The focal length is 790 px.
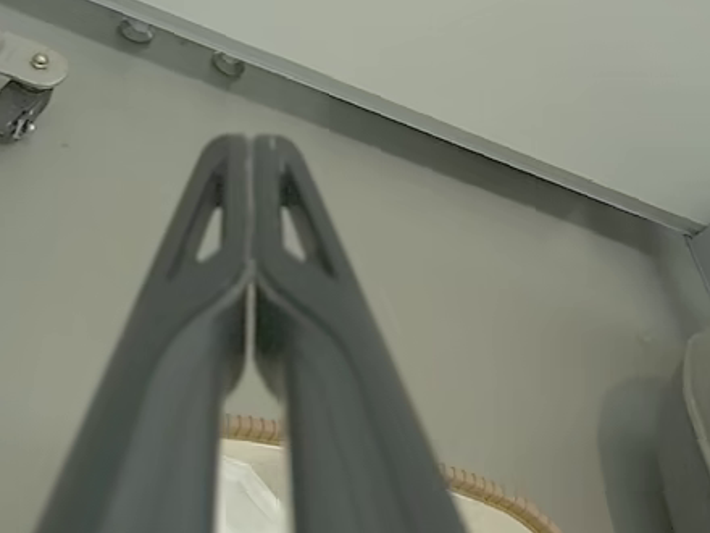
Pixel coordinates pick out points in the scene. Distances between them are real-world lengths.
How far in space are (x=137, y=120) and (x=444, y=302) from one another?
13.27 inches

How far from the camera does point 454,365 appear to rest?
74.0 centimetres

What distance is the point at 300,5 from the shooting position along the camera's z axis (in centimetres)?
68.8

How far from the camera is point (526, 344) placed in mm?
803

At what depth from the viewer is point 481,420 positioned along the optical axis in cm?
72.0

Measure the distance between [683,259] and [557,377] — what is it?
0.341 metres

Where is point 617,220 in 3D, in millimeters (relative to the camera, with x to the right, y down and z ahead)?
(315, -60, 1011)

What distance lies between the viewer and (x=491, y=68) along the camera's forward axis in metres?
0.755

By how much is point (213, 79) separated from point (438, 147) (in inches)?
10.93

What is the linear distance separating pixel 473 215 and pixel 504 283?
83 millimetres

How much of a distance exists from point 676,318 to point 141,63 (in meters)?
0.649

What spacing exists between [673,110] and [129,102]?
1.736ft

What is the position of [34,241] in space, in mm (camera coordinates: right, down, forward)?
(-247, -17, 587)

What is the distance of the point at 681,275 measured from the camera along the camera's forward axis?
1012 millimetres

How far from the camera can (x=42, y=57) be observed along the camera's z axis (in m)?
0.583

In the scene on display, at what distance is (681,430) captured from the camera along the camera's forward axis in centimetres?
69.0

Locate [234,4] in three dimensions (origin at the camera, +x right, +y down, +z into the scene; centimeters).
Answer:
(-10.6, -23.8, 68.3)

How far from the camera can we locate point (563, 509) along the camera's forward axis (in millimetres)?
711
